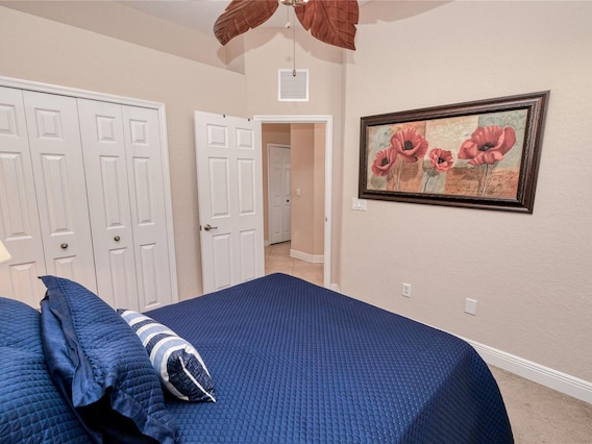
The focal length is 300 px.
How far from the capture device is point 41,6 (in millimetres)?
2331

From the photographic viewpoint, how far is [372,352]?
1.28 m

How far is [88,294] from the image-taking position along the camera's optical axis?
44.7 inches

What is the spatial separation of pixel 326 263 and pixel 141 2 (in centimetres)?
310

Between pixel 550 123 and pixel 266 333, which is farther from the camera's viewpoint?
pixel 550 123

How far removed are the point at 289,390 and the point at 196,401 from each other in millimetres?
318

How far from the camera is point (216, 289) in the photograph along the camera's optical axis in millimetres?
3120

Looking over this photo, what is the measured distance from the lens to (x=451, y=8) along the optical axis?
2195 mm

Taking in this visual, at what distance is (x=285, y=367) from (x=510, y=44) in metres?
2.42

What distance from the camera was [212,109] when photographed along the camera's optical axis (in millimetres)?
3020

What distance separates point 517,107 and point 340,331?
1864 mm

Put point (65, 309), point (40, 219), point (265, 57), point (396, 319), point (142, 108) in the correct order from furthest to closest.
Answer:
point (265, 57), point (142, 108), point (40, 219), point (396, 319), point (65, 309)

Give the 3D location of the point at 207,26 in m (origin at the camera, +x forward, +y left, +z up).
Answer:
(3.05, 0.90, 2.00)

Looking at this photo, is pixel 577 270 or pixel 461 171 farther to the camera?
pixel 461 171

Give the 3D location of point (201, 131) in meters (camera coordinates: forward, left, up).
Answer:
(2.83, 0.90, 0.86)

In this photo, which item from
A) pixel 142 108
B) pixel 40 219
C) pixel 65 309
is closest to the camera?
pixel 65 309

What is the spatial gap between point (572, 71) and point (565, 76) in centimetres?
4

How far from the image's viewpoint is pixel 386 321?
1558 millimetres

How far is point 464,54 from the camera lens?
2.17 meters

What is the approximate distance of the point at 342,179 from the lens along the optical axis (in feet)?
10.5

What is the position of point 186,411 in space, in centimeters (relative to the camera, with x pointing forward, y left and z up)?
(97, 36, -62)

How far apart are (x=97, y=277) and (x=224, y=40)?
6.88 feet

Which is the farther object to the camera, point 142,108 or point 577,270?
point 142,108
